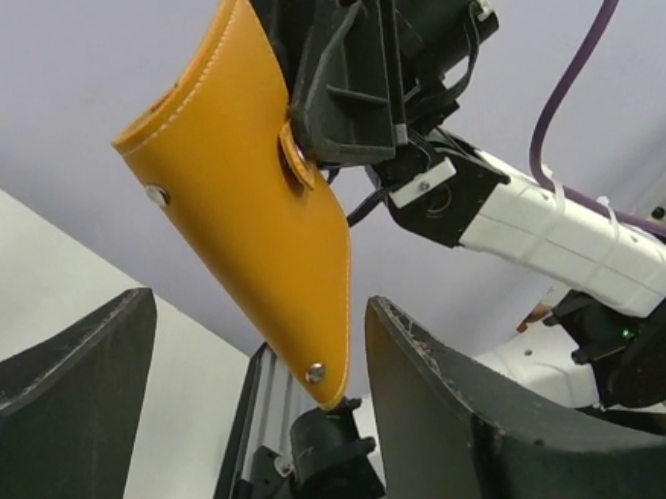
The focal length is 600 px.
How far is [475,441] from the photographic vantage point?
0.07 meters

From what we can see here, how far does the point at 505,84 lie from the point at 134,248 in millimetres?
502

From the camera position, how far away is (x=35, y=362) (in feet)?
0.30

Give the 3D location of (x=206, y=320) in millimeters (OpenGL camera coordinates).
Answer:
(-176, -97, -816)

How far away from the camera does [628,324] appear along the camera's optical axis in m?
0.47

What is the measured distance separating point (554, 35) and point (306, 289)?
0.61 meters

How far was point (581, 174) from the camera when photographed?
737 millimetres

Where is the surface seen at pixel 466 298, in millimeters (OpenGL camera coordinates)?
(176, -66, -822)

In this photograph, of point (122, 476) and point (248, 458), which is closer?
point (122, 476)

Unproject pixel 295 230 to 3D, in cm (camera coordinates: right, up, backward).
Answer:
(-1.1, 0.6, -17.4)

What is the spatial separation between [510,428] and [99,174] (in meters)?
0.75

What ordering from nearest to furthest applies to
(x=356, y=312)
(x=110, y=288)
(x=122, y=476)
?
1. (x=122, y=476)
2. (x=110, y=288)
3. (x=356, y=312)

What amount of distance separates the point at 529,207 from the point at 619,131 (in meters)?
0.40

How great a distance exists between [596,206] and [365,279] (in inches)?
15.95

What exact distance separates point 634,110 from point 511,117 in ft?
0.45

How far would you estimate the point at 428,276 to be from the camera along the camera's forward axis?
0.81 m

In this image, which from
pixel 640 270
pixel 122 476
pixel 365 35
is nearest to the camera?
pixel 122 476

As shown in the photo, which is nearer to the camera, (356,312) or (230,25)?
(230,25)

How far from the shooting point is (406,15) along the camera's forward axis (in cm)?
32.0

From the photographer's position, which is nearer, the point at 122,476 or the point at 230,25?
the point at 122,476

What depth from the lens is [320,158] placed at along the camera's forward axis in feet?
0.66

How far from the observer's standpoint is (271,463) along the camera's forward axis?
629 millimetres

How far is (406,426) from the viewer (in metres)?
0.10
